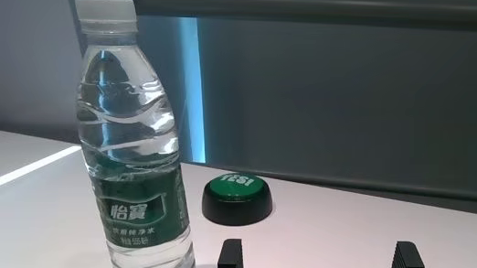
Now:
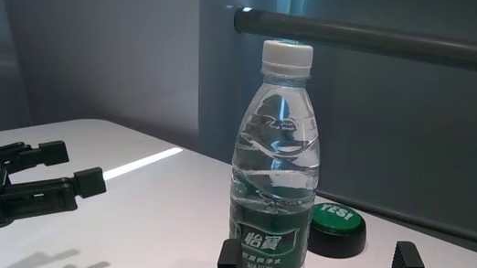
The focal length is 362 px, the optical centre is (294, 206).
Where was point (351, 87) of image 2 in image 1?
[258, 61]
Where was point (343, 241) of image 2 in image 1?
[245, 207]
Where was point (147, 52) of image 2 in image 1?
[20, 45]
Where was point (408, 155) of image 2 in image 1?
[324, 122]
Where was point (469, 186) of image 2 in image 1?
[385, 142]
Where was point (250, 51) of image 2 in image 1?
[143, 35]
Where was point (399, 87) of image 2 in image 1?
[304, 55]
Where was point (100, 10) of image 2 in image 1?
out of view
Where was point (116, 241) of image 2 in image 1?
out of view
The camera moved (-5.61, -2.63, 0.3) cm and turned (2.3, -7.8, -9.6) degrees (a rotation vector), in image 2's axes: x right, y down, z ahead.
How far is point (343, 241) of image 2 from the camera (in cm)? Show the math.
In image 1: (245, 207)
Lens distortion: small
With the camera's turn undone = (245, 207) rotated by (-2.3, 7.8, 9.6) degrees = (294, 217)
Shift in x = 294 - 343 = -49 px
Pixels from centre = 294 - 294 = 0 px
Depth = (focal length * move right - pixels from centre * move ahead) / shift = (362 * (-5.61) - 0 * 0.3) / (-49) = (-2030.82 - 0) / (-49) = -2030.82 / (-49) = 41.4 cm
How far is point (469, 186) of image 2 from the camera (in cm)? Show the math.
In image 1: (385, 142)
Lens distortion: small
With the camera's turn undone = (385, 142) rotated by (-2.3, 7.8, 9.6) degrees = (447, 175)
Shift in x = 447 - 469 = -22 px
Pixels from centre = 447 - 294 = 153 px
Depth = (focal length * move right - pixels from centre * move ahead) / shift = (362 * (-5.61) - 153 * 0.3) / (-22) = (-2030.82 - 45.9) / (-22) = -2076.72 / (-22) = 94.4 cm
